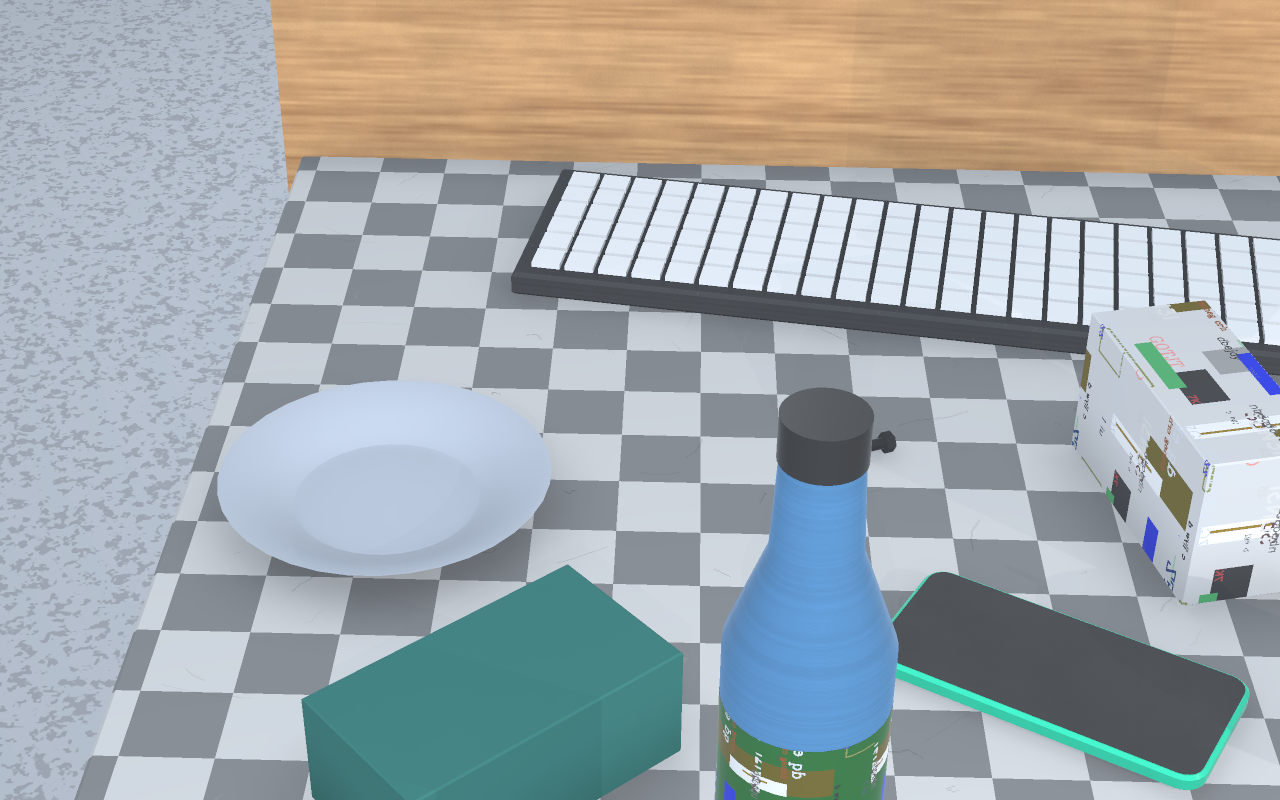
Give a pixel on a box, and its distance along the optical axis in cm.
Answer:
[504, 705], 79.0 cm

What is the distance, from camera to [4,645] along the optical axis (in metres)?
1.971

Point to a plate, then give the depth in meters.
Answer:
(384, 478), 0.997 meters

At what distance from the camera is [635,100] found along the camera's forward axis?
4.133 feet

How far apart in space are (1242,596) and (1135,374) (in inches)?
4.40

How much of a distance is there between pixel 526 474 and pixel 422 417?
7.6 centimetres

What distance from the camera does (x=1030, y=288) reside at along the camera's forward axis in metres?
1.127

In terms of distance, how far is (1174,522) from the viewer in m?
0.925

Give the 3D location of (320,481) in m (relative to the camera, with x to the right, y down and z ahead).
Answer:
(-0.155, 0.040, 0.994)

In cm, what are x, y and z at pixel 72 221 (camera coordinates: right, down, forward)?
(-73.8, -23.2, 266.5)

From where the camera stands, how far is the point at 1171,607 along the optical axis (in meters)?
0.928

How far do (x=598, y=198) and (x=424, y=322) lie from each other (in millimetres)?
147

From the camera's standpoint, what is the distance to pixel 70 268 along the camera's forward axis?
2565mm

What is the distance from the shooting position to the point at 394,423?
1.027 metres

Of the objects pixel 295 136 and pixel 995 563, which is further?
pixel 295 136

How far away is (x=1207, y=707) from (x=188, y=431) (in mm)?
1596

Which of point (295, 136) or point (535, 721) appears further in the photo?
point (295, 136)

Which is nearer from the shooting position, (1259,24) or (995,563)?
(995,563)

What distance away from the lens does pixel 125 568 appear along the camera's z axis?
6.794 feet
